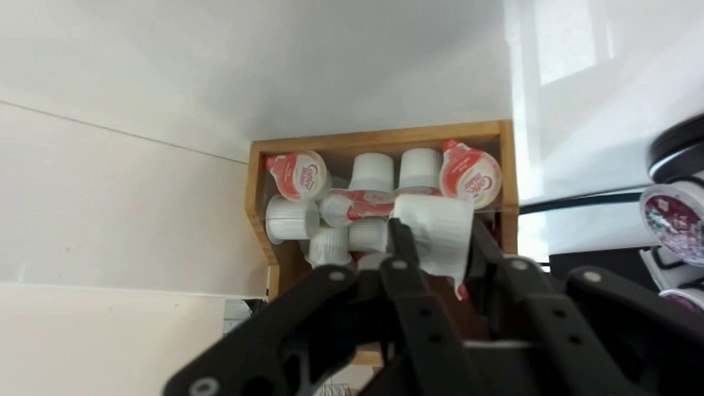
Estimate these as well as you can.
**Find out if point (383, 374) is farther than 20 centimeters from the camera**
No.

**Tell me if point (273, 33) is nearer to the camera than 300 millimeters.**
Yes.

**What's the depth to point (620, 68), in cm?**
19.2 centimeters.

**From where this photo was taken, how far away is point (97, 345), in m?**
0.268 meters.

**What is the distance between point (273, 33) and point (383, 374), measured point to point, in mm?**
143 millimeters.

